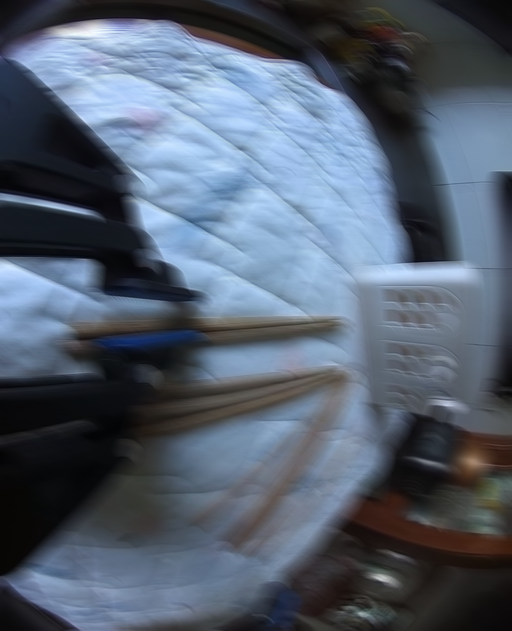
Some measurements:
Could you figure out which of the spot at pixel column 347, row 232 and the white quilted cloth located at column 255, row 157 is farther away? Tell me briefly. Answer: Probably the spot at pixel column 347, row 232.
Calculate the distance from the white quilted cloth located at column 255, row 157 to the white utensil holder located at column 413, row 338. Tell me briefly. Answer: Roughly 9.2 inches.
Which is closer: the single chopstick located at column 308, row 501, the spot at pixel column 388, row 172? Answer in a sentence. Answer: The single chopstick located at column 308, row 501 is nearer.
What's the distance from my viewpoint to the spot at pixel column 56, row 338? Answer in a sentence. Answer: It's 3.4 inches away.
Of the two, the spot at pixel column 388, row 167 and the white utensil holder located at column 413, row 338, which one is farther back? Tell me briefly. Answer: Probably the spot at pixel column 388, row 167.
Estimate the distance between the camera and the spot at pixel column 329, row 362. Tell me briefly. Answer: Roughly 9.3 inches.
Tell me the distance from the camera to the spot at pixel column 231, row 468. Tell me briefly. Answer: Around 6.3 inches.
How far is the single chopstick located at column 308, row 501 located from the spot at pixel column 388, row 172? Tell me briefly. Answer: About 27.3 inches.
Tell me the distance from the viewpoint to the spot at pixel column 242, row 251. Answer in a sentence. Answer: It's roughly 6.3 inches from the lens.
